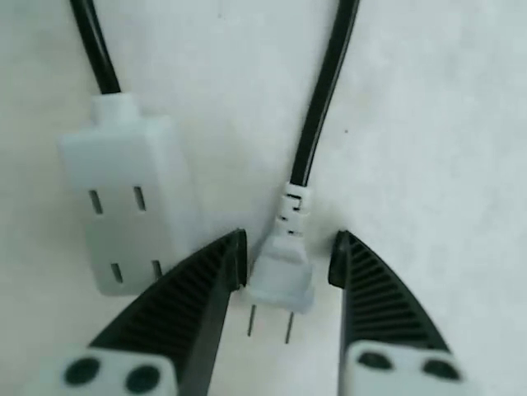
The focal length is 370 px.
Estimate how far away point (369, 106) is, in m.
0.12
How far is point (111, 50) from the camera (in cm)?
11.6
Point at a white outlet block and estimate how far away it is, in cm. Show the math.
Position in the image: (124, 214)
Edges: (77, 206), (189, 174)
Apparent span = √((189 - 77)² + (206 - 174)²) = 116 px
Physical span ≈ 3.7 cm
Depth = focal length × physical span / apparent span = 370 × 3.7 / 116 = 11.8 cm
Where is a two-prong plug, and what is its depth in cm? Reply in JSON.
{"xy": [284, 276], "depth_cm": 13.4}
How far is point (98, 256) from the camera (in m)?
0.13
